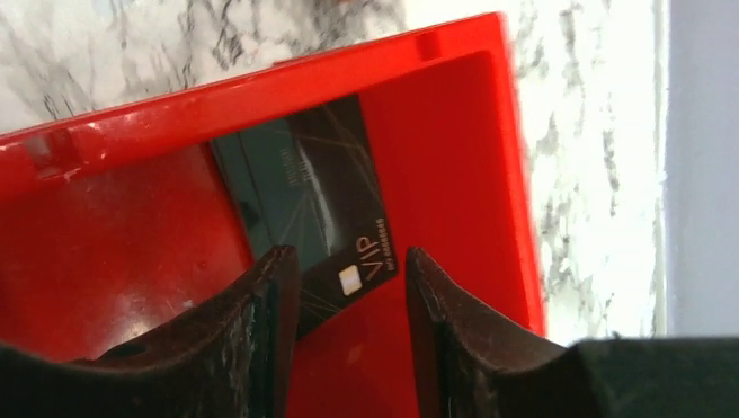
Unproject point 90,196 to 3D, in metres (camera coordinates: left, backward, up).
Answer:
(0.087, -0.151, 0.004)

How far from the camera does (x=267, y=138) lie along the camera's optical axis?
0.576ft

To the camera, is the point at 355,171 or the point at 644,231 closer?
the point at 355,171

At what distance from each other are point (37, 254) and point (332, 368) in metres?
0.104

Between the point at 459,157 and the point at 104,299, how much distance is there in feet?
0.409

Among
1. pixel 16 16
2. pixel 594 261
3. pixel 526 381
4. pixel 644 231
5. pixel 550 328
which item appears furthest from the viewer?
pixel 644 231

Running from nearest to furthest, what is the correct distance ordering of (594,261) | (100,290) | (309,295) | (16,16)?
(16,16) < (100,290) < (309,295) < (594,261)

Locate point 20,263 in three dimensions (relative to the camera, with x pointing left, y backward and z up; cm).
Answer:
(10.2, -14.1, -1.6)

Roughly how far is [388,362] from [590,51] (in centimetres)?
25.8

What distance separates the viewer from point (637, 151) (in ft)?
1.256

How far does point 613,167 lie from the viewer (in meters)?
0.363

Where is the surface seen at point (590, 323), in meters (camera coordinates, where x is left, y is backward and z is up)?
(-0.168, -0.372, -0.087)

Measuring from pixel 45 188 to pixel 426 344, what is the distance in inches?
2.83

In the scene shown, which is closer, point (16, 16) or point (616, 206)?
point (16, 16)

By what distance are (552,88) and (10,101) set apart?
10.82 inches

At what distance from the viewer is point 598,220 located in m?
0.358

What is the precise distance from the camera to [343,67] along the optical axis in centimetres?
10.9

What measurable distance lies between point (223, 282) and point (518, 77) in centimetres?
20.0

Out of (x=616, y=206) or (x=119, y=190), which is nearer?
(x=119, y=190)

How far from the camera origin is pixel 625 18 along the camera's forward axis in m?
0.347

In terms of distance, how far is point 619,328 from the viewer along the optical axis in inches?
15.84

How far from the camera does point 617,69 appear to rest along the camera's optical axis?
1.143 ft

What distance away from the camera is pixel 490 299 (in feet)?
0.580
